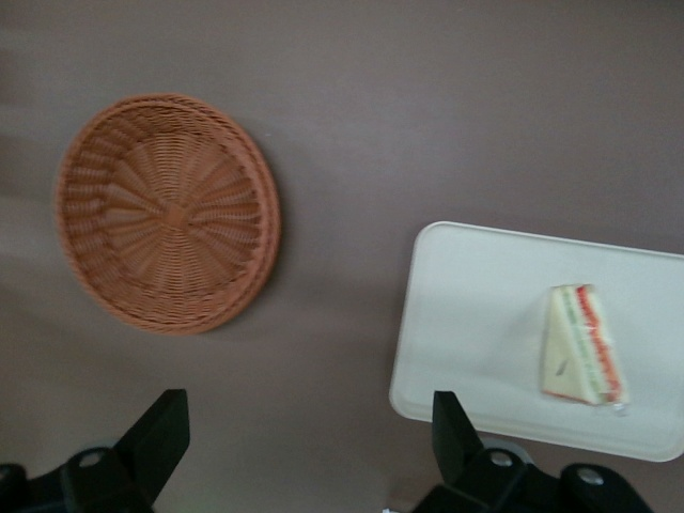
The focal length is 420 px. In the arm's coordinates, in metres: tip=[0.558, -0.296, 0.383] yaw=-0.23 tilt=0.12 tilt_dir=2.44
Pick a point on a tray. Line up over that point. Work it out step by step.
Tray: at (471, 337)
Where the gripper would land: (366, 269)
Gap right in the picture ≈ 0.137 m
Gap up in the picture ≈ -0.087 m
Picture right, in the arm's axes = (cos(yaw), sin(yaw)) = (cos(-0.23), sin(-0.23)) = (0.974, -0.228)
Picture up, in the arm's axes = (-sin(yaw), cos(yaw)) = (0.228, 0.974)
Move = gap right * picture right + gap up * picture up = 0.137 * (0.974, -0.228) + (-0.087) * (0.228, 0.974) = (0.114, -0.116) m
New position = tip + move = (0.558, -0.296) + (0.114, -0.116) = (0.672, -0.412) m
Distance to move = sqrt(0.114^2 + (-0.116)^2) = 0.163 m
Lined up before the move (within 0.02 m)? 0.163 >= 0.02, so no
